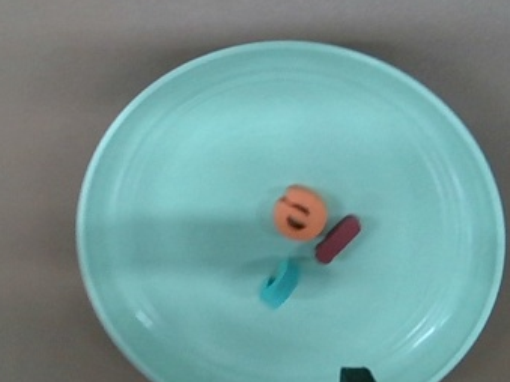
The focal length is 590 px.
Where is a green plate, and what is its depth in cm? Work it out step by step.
Position in the image: (202, 154)
Edge pixels: (90, 299), (491, 171)
Size in pixels = √((491 - 90)² + (299 - 171)²) = 421 px
True size ≈ 19.7 cm
Depth = focal length × true size / size in pixels = 590 × 19.7 / 421 = 27.6 cm
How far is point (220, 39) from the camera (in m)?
0.276
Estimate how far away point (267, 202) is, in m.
0.289
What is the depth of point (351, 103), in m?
0.267
